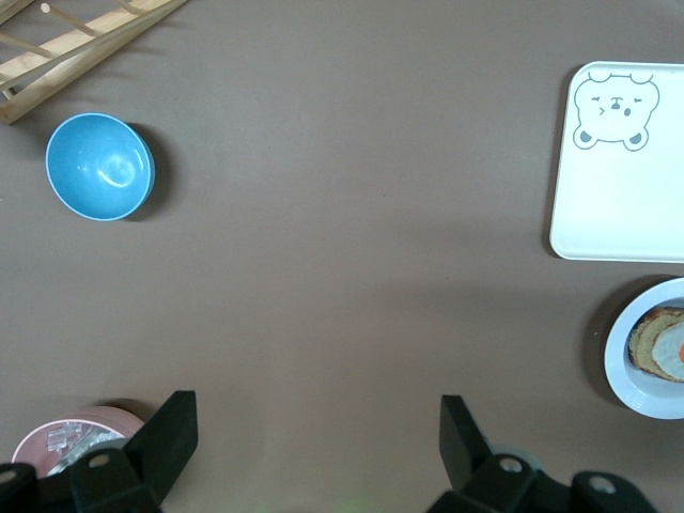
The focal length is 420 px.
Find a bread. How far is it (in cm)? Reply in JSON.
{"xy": [656, 337], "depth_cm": 56.5}
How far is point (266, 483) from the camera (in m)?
0.671
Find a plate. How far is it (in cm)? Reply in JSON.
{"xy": [618, 202], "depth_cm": 58.4}
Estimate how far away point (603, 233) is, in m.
0.592
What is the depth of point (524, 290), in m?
0.610
